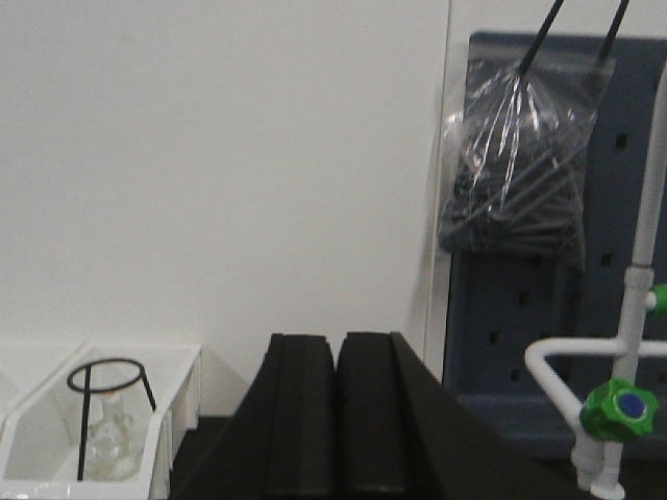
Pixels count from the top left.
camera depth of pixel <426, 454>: 3 in
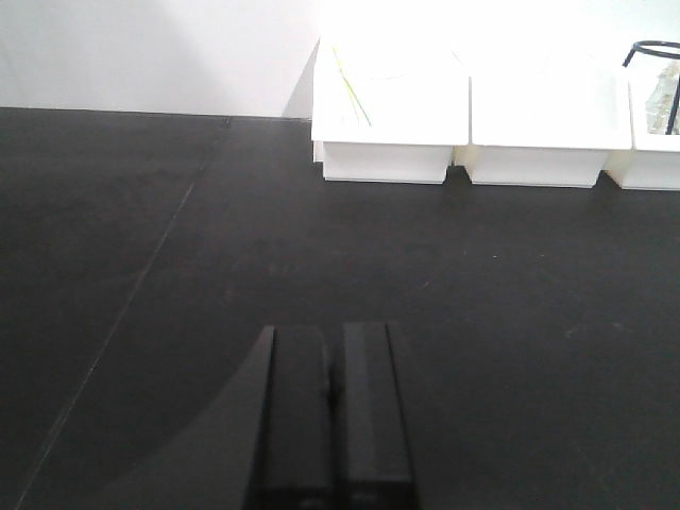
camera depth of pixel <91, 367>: 13 in
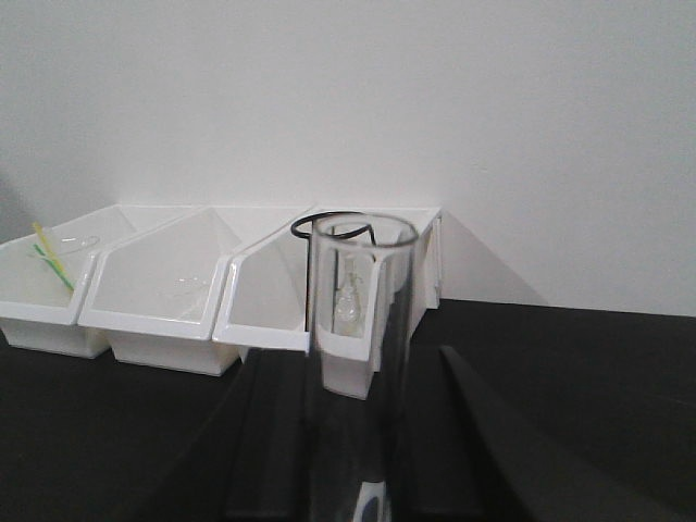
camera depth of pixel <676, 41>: 19 in
